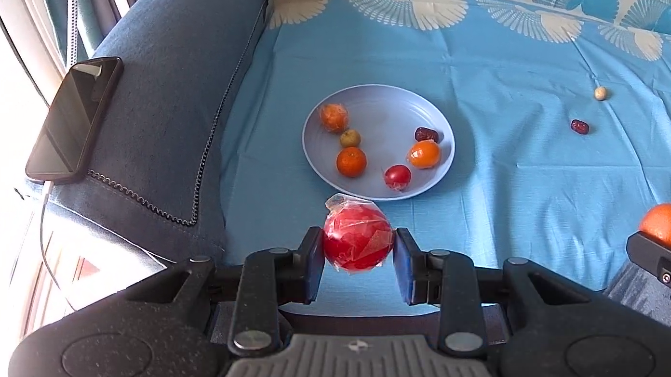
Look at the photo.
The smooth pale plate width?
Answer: Best guess: 200 mm.
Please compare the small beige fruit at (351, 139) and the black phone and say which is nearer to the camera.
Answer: It's the black phone.
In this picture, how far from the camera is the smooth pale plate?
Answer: The smooth pale plate sits about 512 mm away.
